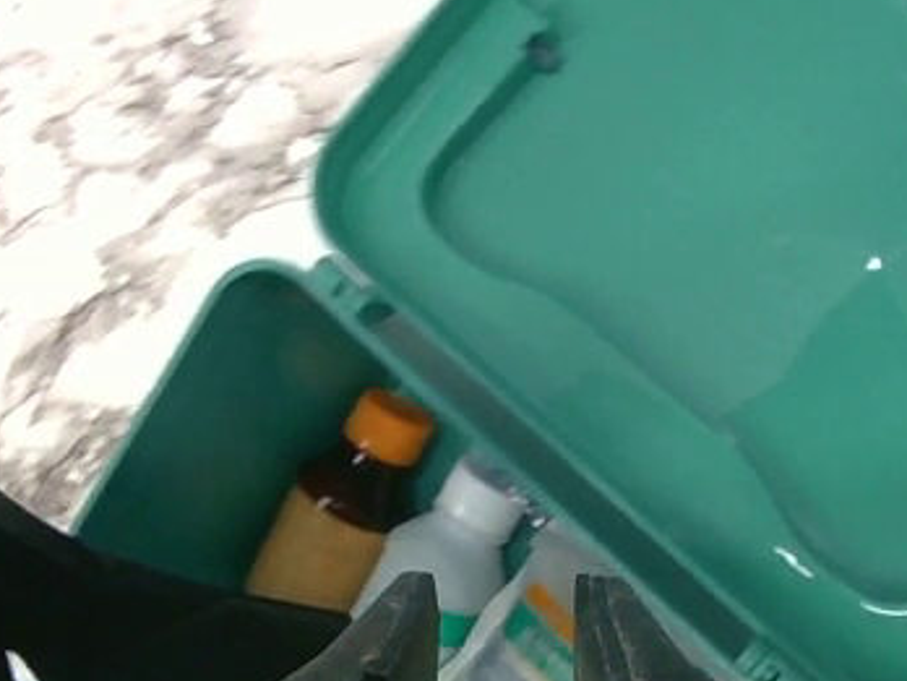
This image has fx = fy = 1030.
Input: how far r the fingers from the white bottle at column 452, row 544
Don't use digits.
Output: Twenty-one centimetres
Input: Is the brown bottle at column 347, row 499 located on the left relative to the gripper in this image? (Y/N)
Output: Y
Input: Quick one: depth of the brown bottle at column 347, row 499? Don't use digits.
Output: Thirty-seven centimetres
